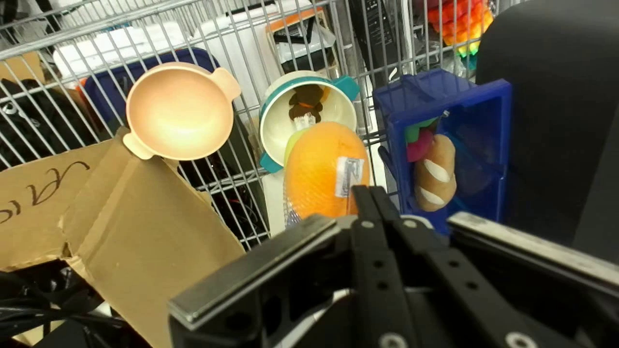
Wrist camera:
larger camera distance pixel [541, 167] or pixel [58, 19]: Pixel [58, 19]
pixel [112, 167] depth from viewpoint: 39cm
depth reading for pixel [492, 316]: 8cm
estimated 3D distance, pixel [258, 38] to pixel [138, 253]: 59cm
